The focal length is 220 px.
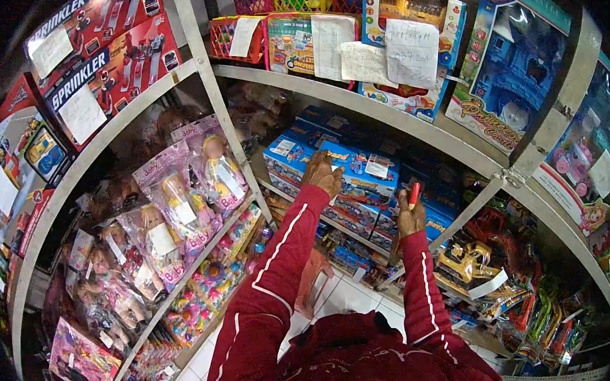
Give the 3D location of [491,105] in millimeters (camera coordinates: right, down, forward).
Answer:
(342, -167, 275)

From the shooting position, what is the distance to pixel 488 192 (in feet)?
0.94

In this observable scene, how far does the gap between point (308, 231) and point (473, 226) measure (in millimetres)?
617

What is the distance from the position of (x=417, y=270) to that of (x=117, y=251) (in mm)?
939

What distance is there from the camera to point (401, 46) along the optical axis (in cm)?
24.1

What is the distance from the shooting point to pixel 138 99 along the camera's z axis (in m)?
0.34

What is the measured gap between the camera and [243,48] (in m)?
0.36

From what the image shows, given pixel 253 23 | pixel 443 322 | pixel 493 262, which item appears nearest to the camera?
pixel 443 322

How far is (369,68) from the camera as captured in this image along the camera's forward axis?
0.31 metres

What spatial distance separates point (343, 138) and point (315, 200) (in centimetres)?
40.6

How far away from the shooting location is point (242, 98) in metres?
1.09

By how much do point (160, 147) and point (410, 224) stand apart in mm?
1064

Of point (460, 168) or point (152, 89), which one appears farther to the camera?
point (460, 168)

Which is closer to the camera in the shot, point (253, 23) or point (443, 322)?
point (443, 322)

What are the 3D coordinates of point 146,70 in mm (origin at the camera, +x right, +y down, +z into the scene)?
(-327, -258, 318)

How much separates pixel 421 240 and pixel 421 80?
0.29m

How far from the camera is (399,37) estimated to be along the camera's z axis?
0.23 meters

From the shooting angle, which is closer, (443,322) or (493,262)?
(443,322)

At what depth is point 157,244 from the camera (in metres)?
0.65

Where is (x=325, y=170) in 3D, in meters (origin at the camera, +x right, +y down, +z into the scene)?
(0.041, -0.041, 0.441)

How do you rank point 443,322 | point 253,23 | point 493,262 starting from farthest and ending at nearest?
1. point 493,262
2. point 253,23
3. point 443,322

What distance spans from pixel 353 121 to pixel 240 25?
1.814 feet

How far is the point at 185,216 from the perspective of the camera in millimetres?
712
